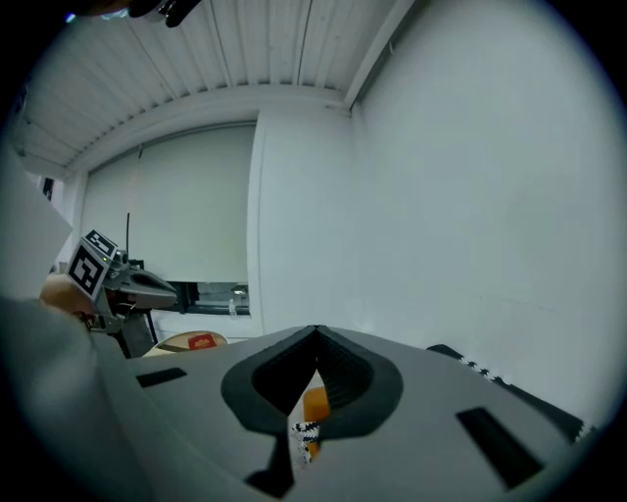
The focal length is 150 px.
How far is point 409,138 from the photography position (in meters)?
0.700

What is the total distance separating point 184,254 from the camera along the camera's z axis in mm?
1184

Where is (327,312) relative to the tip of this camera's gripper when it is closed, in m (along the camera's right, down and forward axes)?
(0.101, 0.478, 1.137)

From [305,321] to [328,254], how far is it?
24.30 inches

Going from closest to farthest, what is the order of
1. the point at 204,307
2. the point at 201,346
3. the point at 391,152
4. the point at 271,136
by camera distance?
1. the point at 201,346
2. the point at 391,152
3. the point at 271,136
4. the point at 204,307

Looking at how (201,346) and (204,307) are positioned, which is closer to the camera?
(201,346)

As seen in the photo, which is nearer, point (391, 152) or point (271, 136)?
point (391, 152)

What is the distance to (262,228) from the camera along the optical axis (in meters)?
1.157

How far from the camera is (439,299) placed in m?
0.578

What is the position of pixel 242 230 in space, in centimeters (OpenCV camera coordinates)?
(-68.0, -19.1, 125.8)

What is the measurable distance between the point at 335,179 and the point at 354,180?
0.581 feet

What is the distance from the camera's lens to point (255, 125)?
1277mm

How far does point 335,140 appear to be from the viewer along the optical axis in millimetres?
1238

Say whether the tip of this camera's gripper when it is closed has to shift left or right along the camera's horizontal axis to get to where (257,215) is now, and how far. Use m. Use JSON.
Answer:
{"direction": "left", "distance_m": 0.486}

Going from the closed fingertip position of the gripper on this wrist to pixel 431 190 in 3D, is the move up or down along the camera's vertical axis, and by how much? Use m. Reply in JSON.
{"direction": "up", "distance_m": 0.367}

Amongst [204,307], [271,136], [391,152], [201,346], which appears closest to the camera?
[201,346]

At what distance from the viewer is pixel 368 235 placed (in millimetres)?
1196

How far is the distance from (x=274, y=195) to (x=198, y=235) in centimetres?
85.5

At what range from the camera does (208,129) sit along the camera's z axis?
1.201 m

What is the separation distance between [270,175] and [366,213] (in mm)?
893

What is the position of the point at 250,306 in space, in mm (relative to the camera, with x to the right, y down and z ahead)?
(-561, 459, 1141)

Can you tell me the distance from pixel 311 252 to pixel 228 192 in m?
0.981

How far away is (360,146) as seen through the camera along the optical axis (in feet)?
3.914

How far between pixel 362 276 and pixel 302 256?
564 millimetres

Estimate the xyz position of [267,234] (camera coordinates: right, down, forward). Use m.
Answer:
(-0.399, -0.139, 1.165)

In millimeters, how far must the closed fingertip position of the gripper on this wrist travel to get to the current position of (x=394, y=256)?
957
